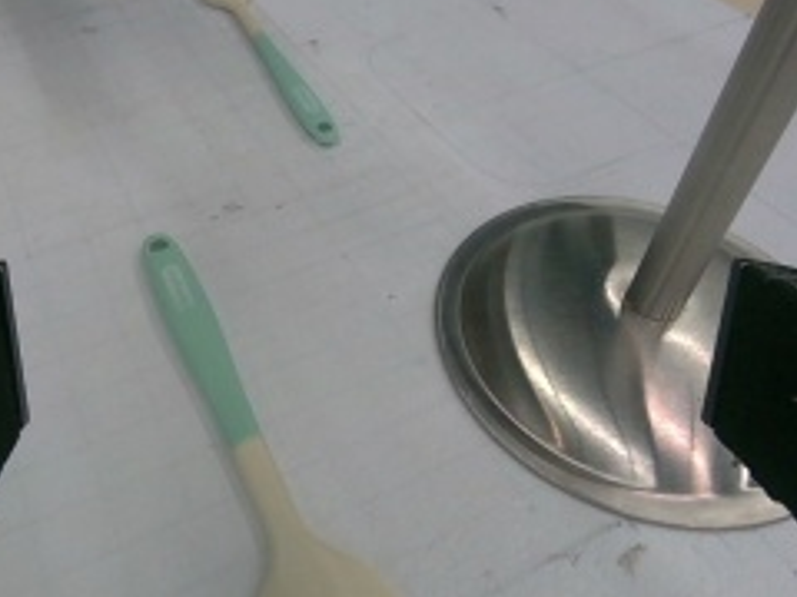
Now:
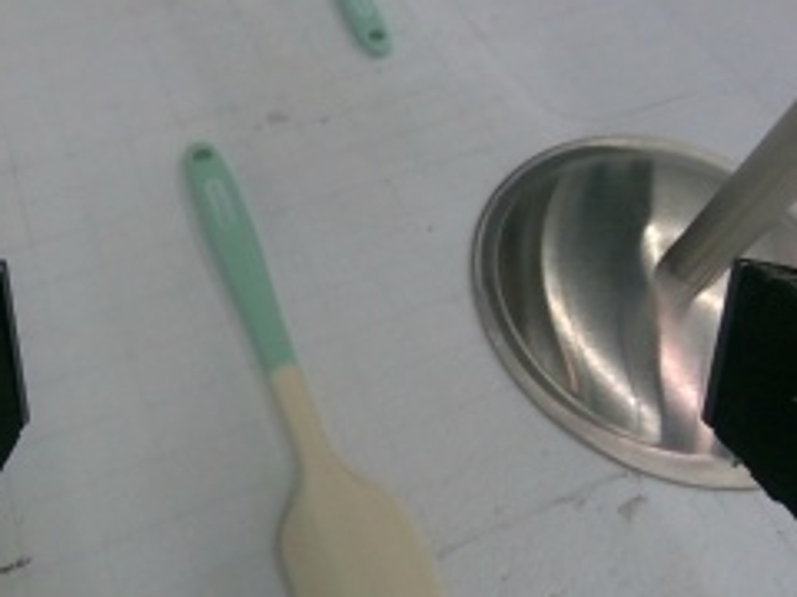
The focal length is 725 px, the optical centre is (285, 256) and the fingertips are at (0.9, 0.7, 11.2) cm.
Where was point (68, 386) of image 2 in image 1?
[20, 481]
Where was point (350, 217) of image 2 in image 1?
[309, 291]
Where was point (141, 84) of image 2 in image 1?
[99, 188]
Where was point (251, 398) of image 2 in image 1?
[216, 477]
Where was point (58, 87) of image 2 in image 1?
[18, 197]
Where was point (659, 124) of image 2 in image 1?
[606, 184]
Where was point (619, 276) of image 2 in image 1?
[587, 321]
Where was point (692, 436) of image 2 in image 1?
[686, 475]
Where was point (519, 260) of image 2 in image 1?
[486, 316]
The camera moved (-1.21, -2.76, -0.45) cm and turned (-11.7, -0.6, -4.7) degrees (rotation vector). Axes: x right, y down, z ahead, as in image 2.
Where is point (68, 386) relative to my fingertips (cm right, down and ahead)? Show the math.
In image 1: (20, 481)
Lens distortion: small
Without the rotation = (20, 481) rotated by (11.7, 0.6, 4.7) degrees = (27, 305)
Disparity in y = 305 - 386 = -81 px
Pixels from centre = 305 - 256 = 49 px
Depth = (focal length * move down - pixels from centre * move ahead) / disparity = (725 * (-2.76) - 49 * (-0.45)) / (-81) = (-2001 - (-22.05)) / (-81) = -1978.95 / (-81) = 24.4 cm
Right of the camera = (x - centre x) * depth / focal length = (68 - 285) * 24.4 / 725 = -7.3 cm
Down from the camera = (y - centre y) * depth / focal length = (386 - 256) * 24.4 / 725 = 4.4 cm
From the fingertips = (right, down, depth) - fingertips = (-7.3, 4.4, 24.4) - (0.9, 0.7, 11.2) = (-8.2, 3.7, 13.2) cm
Would the fingertips close on that exact spot? no
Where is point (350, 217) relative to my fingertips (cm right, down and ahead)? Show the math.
In image 1: (309, 291)
Lens distortion: small
Without the rotation = (309, 291) rotated by (11.7, 0.6, 4.7) degrees = (320, 144)
Disparity in y = 144 - 217 = -73 px
Pixels from centre = 144 - 256 = -112 px
Depth = (focal length * move down - pixels from centre * move ahead) / disparity = (725 * (-2.76) - (-112) * (-0.45)) / (-73) = (-2001 - 50.4) / (-73) = -2051.4 / (-73) = 28.1 cm
Right of the camera = (x - centre x) * depth / focal length = (350 - 285) * 28.1 / 725 = 2.5 cm
Down from the camera = (y - centre y) * depth / focal length = (217 - 256) * 28.1 / 725 = -1.5 cm
From the fingertips = (right, down, depth) - fingertips = (2.5, -1.5, 28.1) - (0.9, 0.7, 11.2) = (1.6, -2.2, 16.9) cm
Would the fingertips close on that exact spot? no
